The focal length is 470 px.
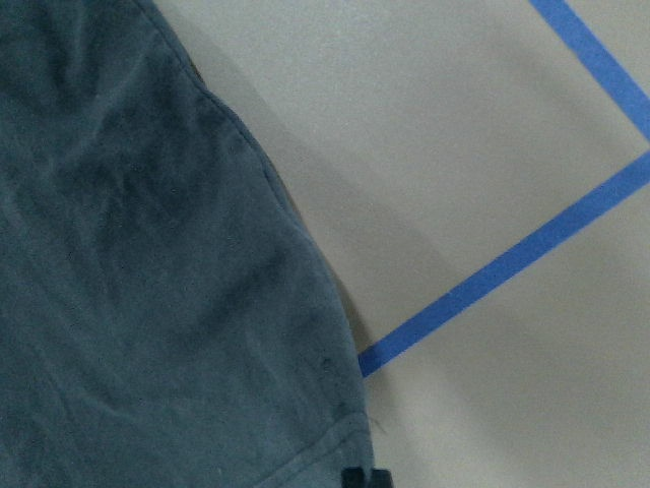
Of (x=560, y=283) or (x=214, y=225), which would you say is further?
(x=214, y=225)

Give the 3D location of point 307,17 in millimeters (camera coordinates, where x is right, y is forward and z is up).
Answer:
(-9, 214, 103)

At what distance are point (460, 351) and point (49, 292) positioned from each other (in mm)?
208

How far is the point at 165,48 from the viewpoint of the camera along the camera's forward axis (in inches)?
8.84

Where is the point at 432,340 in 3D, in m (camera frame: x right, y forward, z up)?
(0.046, 0.204, -0.042)

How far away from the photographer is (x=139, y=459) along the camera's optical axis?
9.33 inches

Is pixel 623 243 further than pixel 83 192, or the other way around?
pixel 83 192

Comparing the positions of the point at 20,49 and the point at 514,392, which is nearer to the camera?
the point at 514,392

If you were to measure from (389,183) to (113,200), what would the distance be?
0.452 feet

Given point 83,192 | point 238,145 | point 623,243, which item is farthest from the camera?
point 83,192

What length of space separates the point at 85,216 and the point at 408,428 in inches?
7.40

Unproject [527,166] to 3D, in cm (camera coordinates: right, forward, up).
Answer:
(8.3, 19.3, 3.1)

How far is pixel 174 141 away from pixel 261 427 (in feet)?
0.462

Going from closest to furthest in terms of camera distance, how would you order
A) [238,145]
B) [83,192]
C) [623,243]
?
[623,243] < [238,145] < [83,192]

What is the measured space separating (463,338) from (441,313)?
0.045ft

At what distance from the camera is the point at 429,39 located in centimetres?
20.2

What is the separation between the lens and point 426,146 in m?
0.203

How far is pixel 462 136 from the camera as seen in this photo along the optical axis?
199 mm

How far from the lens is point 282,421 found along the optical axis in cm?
21.1

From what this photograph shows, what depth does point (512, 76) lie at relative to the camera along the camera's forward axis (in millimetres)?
194

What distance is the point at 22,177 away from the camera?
24.7 cm

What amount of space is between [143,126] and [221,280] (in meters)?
0.085

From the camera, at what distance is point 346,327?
0.657ft
